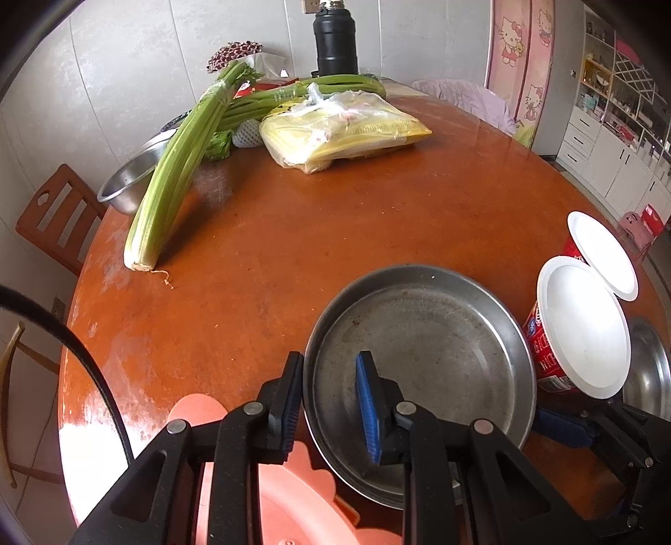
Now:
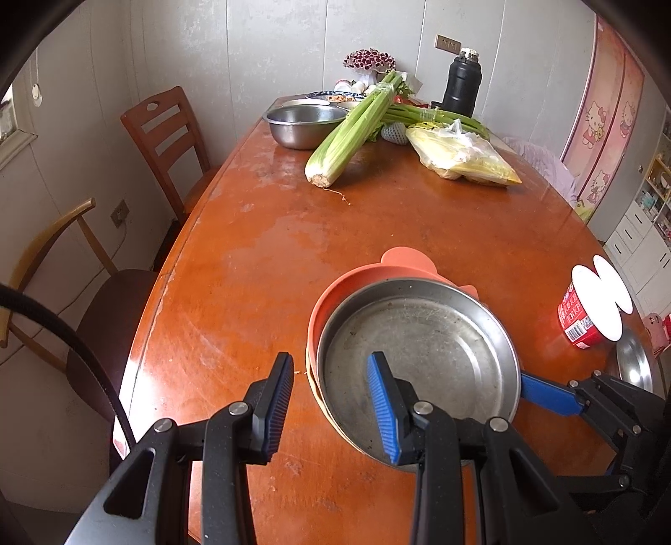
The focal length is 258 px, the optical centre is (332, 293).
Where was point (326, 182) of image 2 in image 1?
[146, 266]
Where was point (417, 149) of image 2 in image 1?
[269, 146]
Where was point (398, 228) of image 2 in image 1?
[228, 307]
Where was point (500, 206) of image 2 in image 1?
[404, 180]
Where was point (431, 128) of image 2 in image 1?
[287, 110]
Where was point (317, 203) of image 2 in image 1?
[144, 301]
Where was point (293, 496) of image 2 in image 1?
out of view
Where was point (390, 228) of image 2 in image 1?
[218, 311]
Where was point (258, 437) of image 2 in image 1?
on the gripper
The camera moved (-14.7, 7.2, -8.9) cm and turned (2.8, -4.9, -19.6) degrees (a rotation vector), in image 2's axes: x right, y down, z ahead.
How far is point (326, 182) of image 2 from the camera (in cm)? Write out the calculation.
Same point in image 1: (146, 266)
Lens distortion: too large to triangulate
Depth ≈ 32.6 cm
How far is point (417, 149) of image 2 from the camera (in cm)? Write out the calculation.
Same point in image 1: (269, 146)
Lens distortion: too large to triangulate
Depth ≈ 40.2 cm
